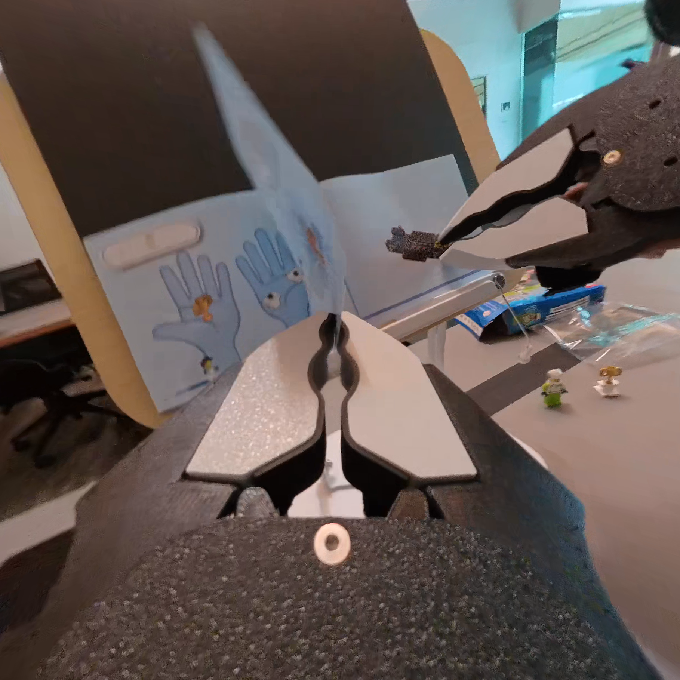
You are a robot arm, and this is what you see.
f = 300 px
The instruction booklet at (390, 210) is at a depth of 21.3 cm.
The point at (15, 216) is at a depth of 302.1 cm.
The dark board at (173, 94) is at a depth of 17.6 cm.
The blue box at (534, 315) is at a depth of 46.0 cm.
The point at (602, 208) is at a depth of 15.1 cm.
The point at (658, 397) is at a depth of 31.5 cm.
